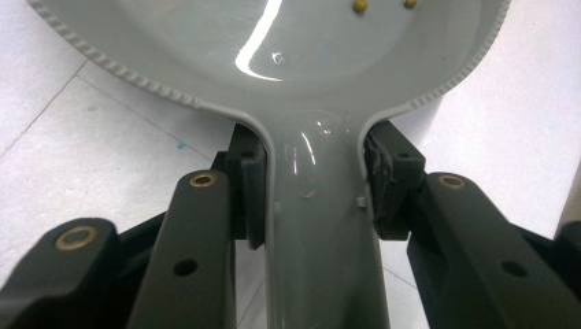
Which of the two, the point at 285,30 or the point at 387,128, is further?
the point at 285,30

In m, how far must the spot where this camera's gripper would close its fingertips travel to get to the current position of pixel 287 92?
0.022

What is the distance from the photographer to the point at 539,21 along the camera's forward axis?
149 mm

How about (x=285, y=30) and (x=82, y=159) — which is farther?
(x=285, y=30)

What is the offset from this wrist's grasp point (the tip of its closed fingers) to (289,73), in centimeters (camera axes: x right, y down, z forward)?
(-0.5, -3.1, 0.9)

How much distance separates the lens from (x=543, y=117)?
0.141 metres

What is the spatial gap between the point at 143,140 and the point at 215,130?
25 millimetres

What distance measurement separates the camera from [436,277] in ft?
0.203

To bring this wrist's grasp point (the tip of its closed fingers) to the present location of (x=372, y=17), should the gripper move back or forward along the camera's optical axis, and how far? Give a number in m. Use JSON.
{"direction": "forward", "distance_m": 0.021}

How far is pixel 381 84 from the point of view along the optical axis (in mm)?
105

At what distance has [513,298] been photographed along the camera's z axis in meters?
0.044

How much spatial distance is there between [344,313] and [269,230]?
0.027 meters

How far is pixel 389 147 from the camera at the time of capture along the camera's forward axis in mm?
76

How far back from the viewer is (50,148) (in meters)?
0.096

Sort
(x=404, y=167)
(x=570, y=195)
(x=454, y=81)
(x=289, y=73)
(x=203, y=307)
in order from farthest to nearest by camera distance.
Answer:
(x=570, y=195) → (x=289, y=73) → (x=454, y=81) → (x=404, y=167) → (x=203, y=307)

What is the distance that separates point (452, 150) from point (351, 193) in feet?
0.236

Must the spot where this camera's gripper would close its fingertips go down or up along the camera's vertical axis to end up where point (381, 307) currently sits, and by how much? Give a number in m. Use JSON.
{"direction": "down", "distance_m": 0.039}

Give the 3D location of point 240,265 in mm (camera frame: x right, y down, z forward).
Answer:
(-17, 35, 103)

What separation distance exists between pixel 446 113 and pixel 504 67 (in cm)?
4.3

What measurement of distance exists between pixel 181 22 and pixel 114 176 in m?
0.061

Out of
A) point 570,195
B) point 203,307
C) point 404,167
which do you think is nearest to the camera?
point 203,307

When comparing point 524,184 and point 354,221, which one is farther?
point 524,184

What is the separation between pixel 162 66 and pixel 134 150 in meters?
0.031

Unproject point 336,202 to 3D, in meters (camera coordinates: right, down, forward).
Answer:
(0.012, 0.010, 0.080)

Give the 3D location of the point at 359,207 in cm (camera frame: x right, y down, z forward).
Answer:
(1.9, 1.2, 8.0)

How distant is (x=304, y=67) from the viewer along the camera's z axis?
0.389 ft

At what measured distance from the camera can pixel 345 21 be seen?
0.413 feet
